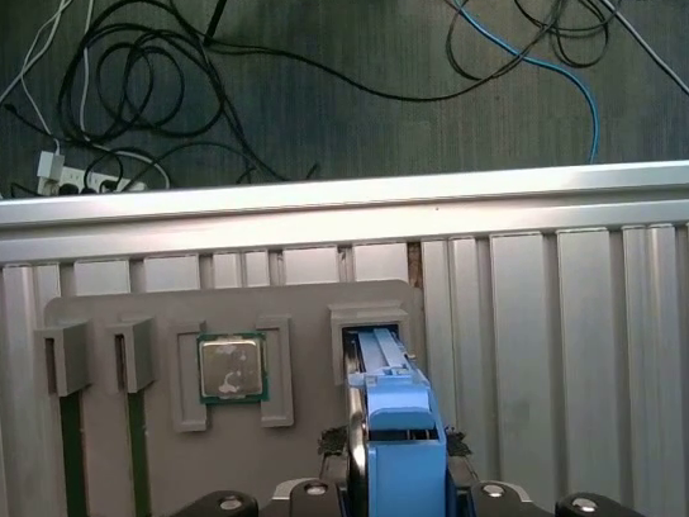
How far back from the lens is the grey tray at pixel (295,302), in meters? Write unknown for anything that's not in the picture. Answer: approx. 0.282m
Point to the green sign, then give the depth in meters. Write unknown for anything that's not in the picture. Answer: unknown
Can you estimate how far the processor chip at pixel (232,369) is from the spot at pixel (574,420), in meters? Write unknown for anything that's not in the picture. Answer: approx. 0.201m
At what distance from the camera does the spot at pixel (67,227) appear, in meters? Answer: approx. 0.289m
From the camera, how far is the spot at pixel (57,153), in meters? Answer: approx. 1.103m
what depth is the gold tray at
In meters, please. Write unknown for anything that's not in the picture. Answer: unknown
